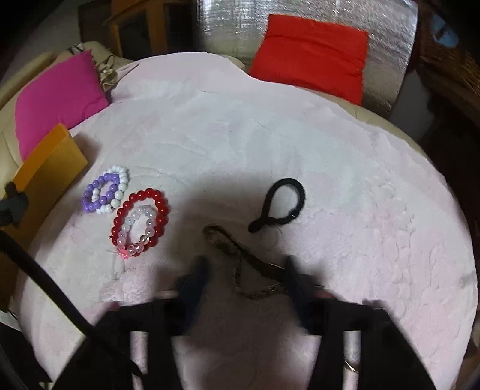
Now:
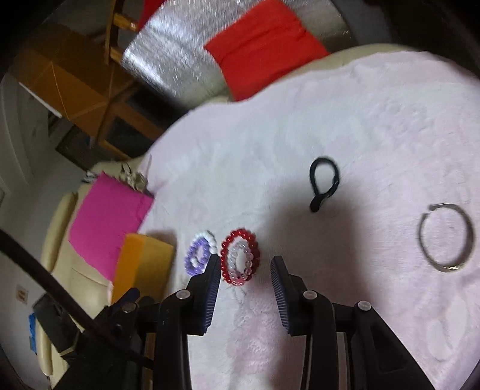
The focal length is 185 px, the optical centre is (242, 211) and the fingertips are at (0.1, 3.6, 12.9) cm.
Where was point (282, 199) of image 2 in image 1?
[224, 192]
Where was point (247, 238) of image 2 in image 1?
[159, 208]
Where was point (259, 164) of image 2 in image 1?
[226, 139]
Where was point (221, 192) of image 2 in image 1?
[169, 138]
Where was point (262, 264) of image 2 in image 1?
[157, 250]
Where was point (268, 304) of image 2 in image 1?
[144, 298]
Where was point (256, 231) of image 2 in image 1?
[174, 205]
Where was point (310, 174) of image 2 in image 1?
[271, 188]
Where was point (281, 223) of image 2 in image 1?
[206, 217]
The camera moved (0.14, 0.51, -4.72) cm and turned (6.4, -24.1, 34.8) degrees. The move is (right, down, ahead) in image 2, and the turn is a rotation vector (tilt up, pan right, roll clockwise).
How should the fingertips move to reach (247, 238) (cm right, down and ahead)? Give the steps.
In image 1: (159, 208)
Lens distortion: too large to triangulate
Depth ≈ 21.1 cm
Right of the camera = (x − centre x) × depth / focal length = (247 − 242) × 21.1 / 185 = 0.6 cm
Down from the camera = (y − centre y) × depth / focal length = (238 − 211) × 21.1 / 185 = 3.1 cm
From the fingertips = (right, down, depth) − fingertips = (0.6, 3.1, 21.1) − (0.1, 3.6, 12.9) = (0.5, -0.5, 8.2) cm
If I closed now, would that point be between the fingertips? no
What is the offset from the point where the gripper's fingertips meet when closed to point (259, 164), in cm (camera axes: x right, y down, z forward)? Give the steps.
In image 1: (226, 139)
Lens distortion: small
With the camera's turn undone = (226, 139) rotated by (-6.4, 24.1, -34.8) degrees = (268, 159)
Parallax in x = 268 − 259 = 9 px, too small to triangulate
Depth ≈ 27.3 cm
Right of the camera ≈ 2.6 cm
Down from the camera ≈ -7.2 cm
From the fingertips = (right, down, depth) − fingertips = (2.6, -7.2, 27.3) − (0.1, 3.6, 12.9) = (2.5, -10.8, 14.4) cm
If I closed now, would that point be between the fingertips? no
